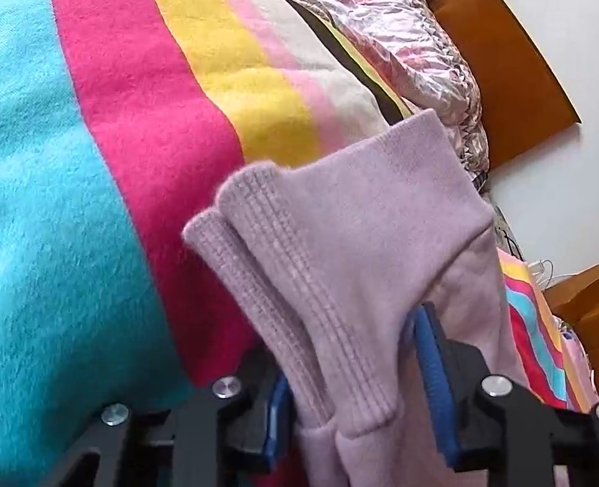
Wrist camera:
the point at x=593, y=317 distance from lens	123.8cm
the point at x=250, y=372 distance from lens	8.9cm
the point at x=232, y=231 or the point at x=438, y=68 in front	The point at x=232, y=231
